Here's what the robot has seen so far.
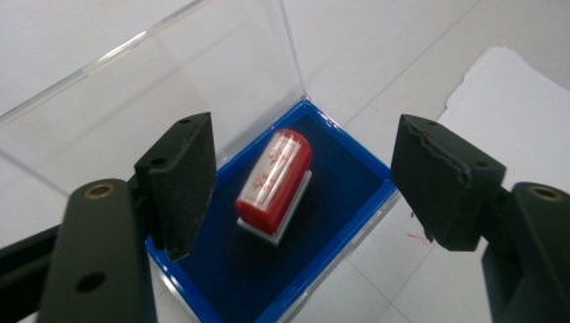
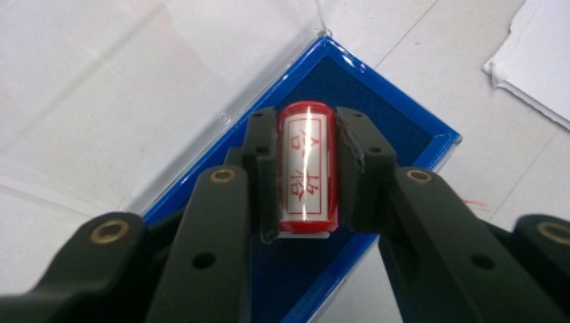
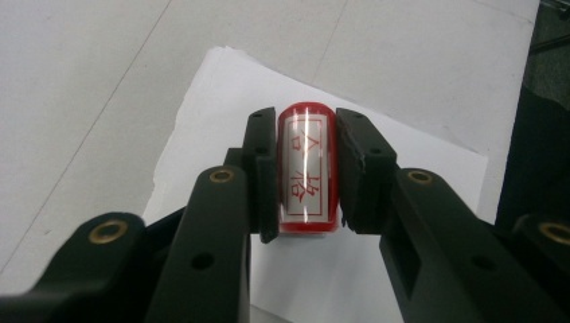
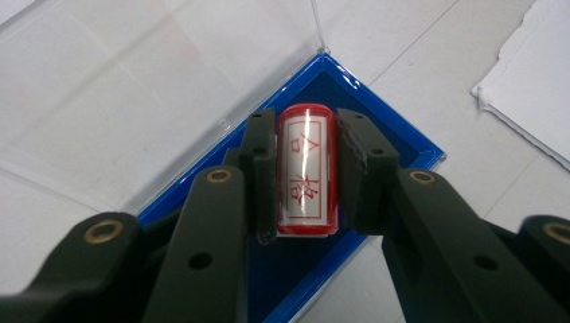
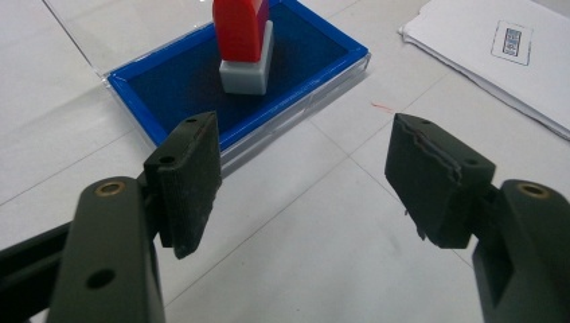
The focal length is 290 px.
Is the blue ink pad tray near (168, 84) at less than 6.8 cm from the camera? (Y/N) N
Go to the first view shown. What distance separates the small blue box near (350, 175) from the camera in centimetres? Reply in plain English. About 17.6 cm from the camera.
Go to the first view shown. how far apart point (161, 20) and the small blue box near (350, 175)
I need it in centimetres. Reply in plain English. Around 20.1 cm.
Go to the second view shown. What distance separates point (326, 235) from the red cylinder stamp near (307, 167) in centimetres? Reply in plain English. ~2.6 cm
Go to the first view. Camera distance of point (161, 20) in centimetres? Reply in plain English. Its depth is about 24.1 cm.
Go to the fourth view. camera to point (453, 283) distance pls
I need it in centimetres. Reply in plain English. I'd say 5.0 cm.
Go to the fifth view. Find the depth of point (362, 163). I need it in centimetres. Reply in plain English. 15.8 cm from the camera.
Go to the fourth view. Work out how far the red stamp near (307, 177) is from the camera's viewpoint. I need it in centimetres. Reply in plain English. It's about 10.3 cm away.
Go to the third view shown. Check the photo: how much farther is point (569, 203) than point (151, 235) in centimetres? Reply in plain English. 18.3 cm more distance.
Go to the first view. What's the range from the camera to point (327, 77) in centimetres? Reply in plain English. About 22.2 cm from the camera.
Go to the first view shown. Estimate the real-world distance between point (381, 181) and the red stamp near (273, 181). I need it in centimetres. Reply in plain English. ~8.4 cm
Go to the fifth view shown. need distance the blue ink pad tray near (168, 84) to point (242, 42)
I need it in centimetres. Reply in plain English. 5.4 cm or so.
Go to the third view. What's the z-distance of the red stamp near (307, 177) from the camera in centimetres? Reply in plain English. Roughly 10.2 cm.
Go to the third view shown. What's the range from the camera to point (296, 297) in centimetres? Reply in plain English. Its depth is about 12.7 cm.
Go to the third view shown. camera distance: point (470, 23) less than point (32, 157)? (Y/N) N
